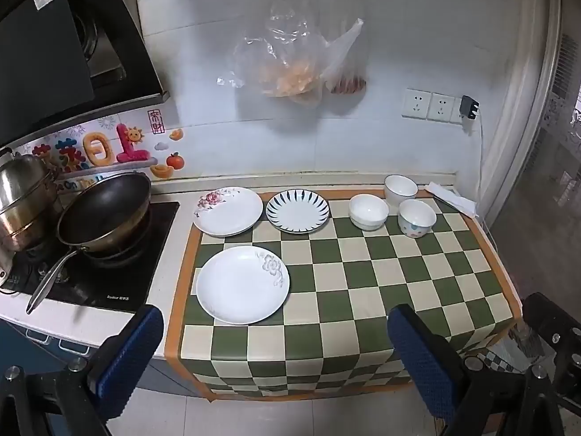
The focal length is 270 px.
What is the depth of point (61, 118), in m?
0.57
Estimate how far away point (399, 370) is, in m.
0.58
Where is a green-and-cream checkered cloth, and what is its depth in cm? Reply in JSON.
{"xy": [361, 279], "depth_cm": 61.4}
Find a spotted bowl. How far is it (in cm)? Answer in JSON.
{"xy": [416, 217], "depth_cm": 67.5}
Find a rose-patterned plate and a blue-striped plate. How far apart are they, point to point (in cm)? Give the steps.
Rose-patterned plate: at (228, 210), depth ≈ 80.6 cm
Blue-striped plate: at (298, 210), depth ≈ 79.3 cm
Difference in the image plane ≈ 20.6 cm
Depth difference = 80.6 - 79.3 = 1.3 cm
Total distance = √(difference in the image plane² + depth difference²) = √(20.6² + 1.3²) = 20.6 cm
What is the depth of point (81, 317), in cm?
54.9
